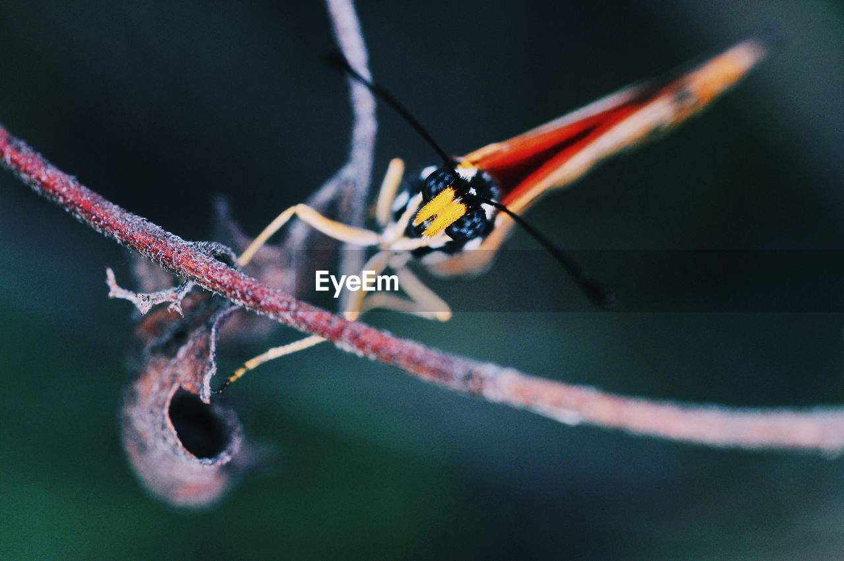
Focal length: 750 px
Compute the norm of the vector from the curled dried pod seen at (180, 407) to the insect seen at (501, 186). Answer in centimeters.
1.6 cm.
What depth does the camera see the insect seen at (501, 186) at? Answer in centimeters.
3.2 cm.
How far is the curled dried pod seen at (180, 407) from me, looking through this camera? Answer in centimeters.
2.5 cm.
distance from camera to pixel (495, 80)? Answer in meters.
0.045 m.
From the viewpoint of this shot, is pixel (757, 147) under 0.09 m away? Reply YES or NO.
YES.
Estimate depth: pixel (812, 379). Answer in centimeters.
3.6 cm.
